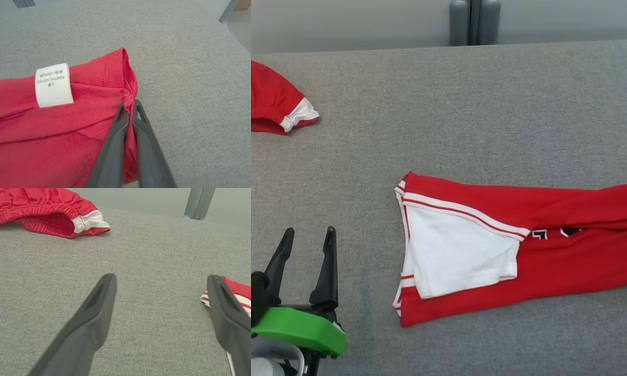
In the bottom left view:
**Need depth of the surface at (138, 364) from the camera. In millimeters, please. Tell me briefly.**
The surface at (138, 364) is at a depth of 195 millimeters.

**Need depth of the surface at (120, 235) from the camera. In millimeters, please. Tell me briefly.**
The surface at (120, 235) is at a depth of 334 millimeters.

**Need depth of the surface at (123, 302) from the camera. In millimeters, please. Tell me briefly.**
The surface at (123, 302) is at a depth of 239 millimeters.

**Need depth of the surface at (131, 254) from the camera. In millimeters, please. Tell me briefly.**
The surface at (131, 254) is at a depth of 300 millimeters.

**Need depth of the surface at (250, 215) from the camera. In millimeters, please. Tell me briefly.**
The surface at (250, 215) is at a depth of 699 millimeters.

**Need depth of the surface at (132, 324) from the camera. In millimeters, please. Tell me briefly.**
The surface at (132, 324) is at a depth of 221 millimeters.

